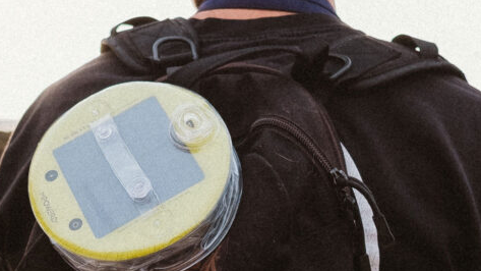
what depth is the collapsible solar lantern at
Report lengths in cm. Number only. 50.8
